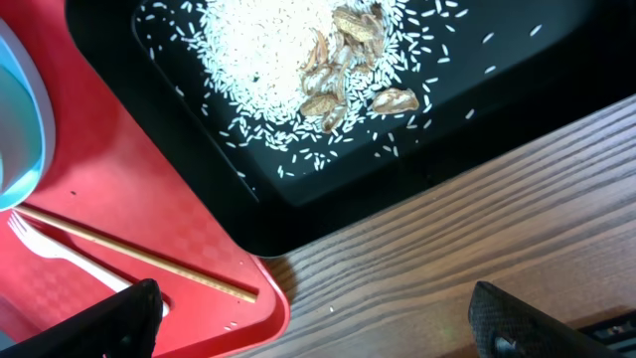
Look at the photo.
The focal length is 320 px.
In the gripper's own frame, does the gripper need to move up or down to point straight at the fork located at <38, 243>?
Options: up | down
down
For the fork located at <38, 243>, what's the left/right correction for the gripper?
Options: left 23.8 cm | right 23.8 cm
left 23.8 cm
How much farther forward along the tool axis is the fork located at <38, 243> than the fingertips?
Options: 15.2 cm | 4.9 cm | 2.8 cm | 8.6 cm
15.2 cm
